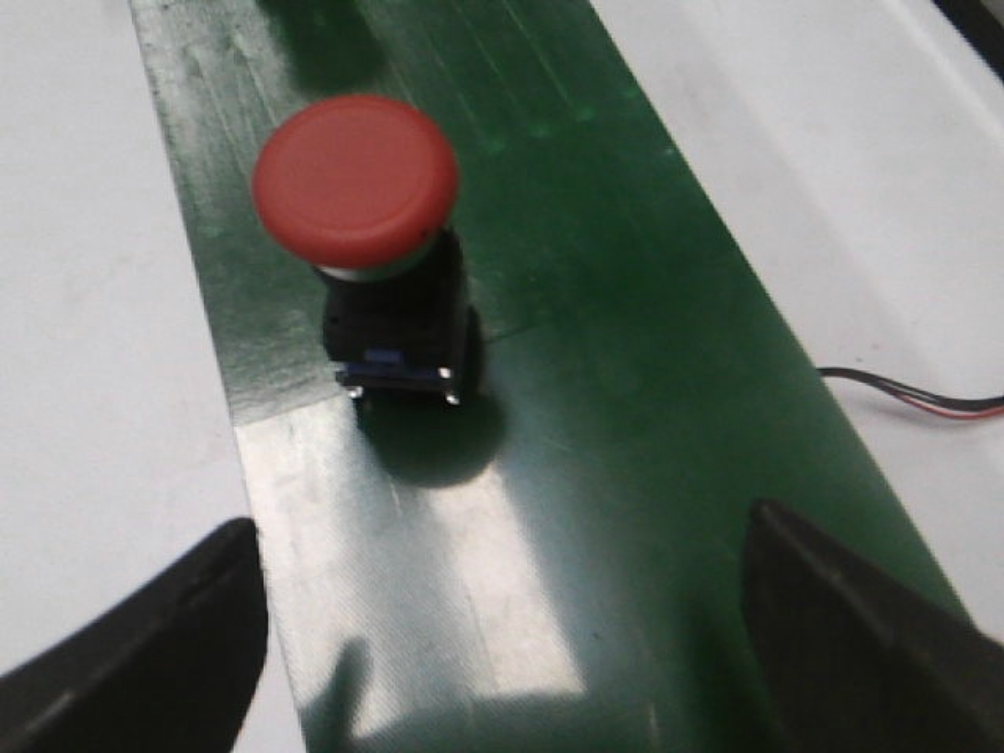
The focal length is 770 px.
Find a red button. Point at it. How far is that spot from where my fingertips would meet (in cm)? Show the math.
Where the fingertips would meet: pixel (517, 570), depth ≈ 11.7 cm
Red button: pixel (353, 184), depth ≈ 13.3 cm
Ahead = object depth − fingertip depth = 13.3 − 11.7 = 1.6 cm
Right of the fingertips ≈ -2.8 cm
Down from the fingertips ≈ -6.2 cm
Straight-line distance = √(ahead² + right² + down²) = √(1.6² + (-2.8)² + (-6.2)²) = 7.0 cm
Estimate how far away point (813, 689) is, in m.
0.094
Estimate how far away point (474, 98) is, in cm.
24.5
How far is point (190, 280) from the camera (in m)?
0.304
